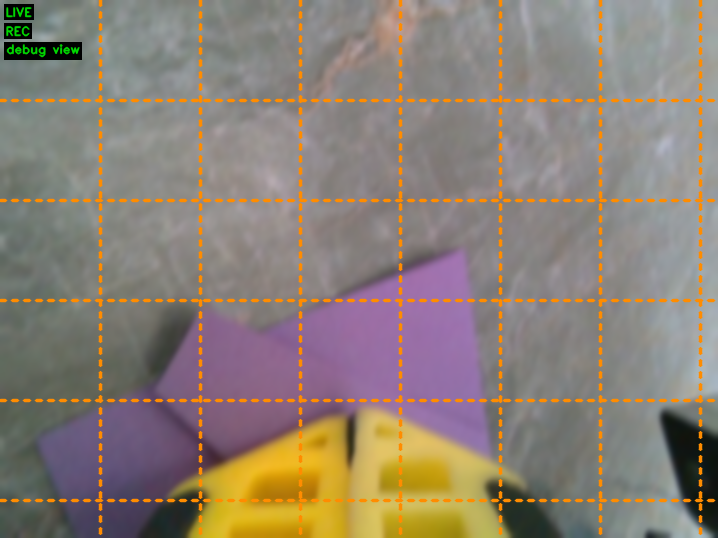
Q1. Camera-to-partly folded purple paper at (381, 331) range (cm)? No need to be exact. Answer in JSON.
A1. {"answer_cm": 10}

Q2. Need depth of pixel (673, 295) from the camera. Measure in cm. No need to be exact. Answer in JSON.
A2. {"answer_cm": 26}

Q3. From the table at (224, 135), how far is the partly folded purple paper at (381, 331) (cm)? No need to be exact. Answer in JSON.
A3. {"answer_cm": 5}

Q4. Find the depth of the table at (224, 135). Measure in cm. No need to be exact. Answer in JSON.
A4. {"answer_cm": 8}

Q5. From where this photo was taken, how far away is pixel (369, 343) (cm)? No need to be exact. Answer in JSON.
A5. {"answer_cm": 10}

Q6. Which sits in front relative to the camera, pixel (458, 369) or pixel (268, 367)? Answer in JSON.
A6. {"answer": "pixel (268, 367)"}

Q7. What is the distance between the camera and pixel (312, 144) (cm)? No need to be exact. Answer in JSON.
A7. {"answer_cm": 9}

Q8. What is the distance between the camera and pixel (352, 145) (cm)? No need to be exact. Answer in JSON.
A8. {"answer_cm": 9}

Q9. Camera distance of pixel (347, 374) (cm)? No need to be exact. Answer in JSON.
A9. {"answer_cm": 9}

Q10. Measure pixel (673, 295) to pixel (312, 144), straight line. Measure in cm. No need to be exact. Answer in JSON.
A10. {"answer_cm": 26}

